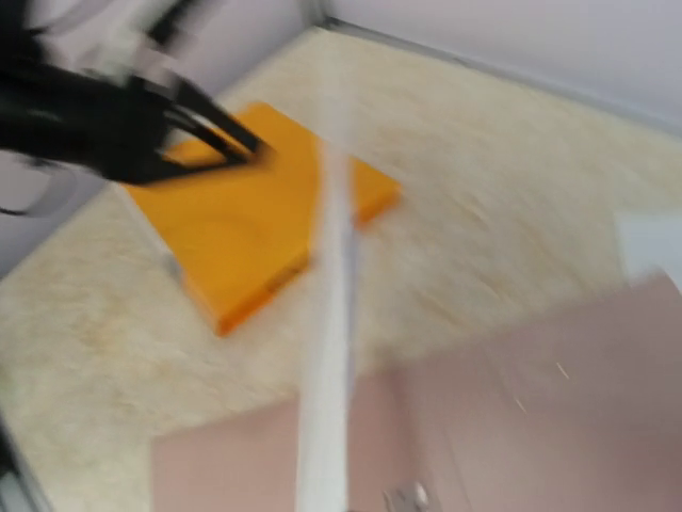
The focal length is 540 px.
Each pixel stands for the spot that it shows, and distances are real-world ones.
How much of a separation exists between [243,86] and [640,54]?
0.558m

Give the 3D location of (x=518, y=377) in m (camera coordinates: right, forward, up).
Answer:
(0.149, 0.426, -0.099)

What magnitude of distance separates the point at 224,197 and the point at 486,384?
0.368 meters

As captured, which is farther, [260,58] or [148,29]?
[260,58]

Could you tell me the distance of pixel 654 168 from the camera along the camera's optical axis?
521 millimetres

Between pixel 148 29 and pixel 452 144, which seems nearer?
pixel 148 29

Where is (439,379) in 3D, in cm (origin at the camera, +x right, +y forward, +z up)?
(8.7, 44.3, -10.2)

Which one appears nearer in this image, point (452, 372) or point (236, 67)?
point (452, 372)

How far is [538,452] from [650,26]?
0.454 meters

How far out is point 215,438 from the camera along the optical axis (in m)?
0.459

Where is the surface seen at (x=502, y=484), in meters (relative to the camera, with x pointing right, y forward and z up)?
(0.124, 0.376, -0.169)

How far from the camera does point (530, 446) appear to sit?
1.276ft

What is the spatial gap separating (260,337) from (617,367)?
12.61 inches

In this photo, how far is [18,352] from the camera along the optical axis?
1.923ft

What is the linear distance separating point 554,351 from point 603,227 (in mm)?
146

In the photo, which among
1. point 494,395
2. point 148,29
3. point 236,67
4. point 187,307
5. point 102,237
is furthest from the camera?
point 236,67

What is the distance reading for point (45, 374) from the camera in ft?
1.818

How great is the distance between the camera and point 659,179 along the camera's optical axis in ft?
1.676

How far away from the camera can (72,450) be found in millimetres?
486

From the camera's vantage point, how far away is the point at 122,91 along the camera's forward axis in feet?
0.938

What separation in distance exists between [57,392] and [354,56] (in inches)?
23.99

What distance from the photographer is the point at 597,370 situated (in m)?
0.410

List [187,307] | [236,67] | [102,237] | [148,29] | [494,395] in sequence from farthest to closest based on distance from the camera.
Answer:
[236,67]
[102,237]
[187,307]
[494,395]
[148,29]
